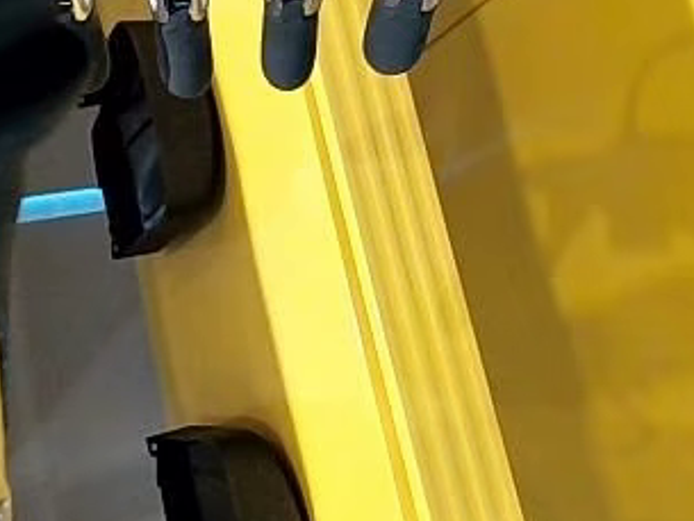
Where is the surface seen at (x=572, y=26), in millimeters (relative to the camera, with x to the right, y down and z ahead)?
(171, -182, 567)

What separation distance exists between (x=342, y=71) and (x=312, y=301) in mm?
97

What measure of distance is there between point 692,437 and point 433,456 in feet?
1.355

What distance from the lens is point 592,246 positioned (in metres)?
0.628

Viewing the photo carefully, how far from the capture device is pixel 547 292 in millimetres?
688

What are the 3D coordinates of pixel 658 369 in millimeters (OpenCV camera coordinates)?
(243, 84, 616)

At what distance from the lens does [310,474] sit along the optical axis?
0.353m

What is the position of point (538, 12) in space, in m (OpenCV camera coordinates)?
(0.153, -0.201, 0.591)

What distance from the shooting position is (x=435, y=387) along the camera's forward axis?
0.903 feet

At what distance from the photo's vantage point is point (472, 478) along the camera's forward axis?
28.0 cm

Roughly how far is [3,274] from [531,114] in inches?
24.09

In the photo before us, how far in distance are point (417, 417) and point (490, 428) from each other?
0.106ft

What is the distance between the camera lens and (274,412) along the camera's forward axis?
1.248 ft

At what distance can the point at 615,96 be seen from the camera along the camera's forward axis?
22.02 inches

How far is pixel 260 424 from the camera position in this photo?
0.405 metres

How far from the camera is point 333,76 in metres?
0.261

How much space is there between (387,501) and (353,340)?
0.205ft
